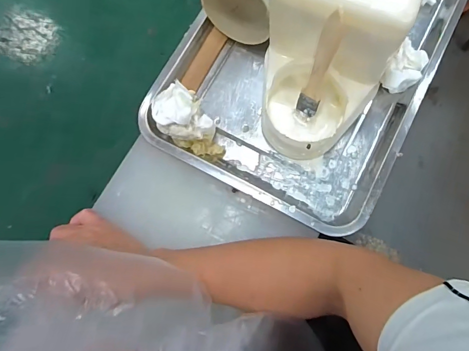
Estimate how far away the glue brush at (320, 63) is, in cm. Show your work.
Opposite edges: (339, 12), (303, 115)
Actual size parallel to the image plane ≈ 10.3 cm
Size in the image = √((339 − 303)² + (115 − 12)²) = 109 px
Focal length ≈ 350 px
Distance = focal length × actual size ÷ size in the image = 350 × 10.3 ÷ 109 = 33.1 cm
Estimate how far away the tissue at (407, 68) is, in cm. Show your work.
Opposite edges: (423, 50), (389, 93)
Actual size parallel to the image plane ≈ 6.6 cm
Size in the image = √((423 − 389)² + (93 − 50)²) = 55 px
Distance = focal length × actual size ÷ size in the image = 350 × 6.6 ÷ 55 = 42.0 cm
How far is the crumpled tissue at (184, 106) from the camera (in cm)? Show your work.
Opposite edges: (169, 84), (210, 138)
Actual size parallel to the image plane ≈ 7.6 cm
Size in the image = √((210 − 169)² + (138 − 84)²) = 68 px
Distance = focal length × actual size ÷ size in the image = 350 × 7.6 ÷ 68 = 39.1 cm
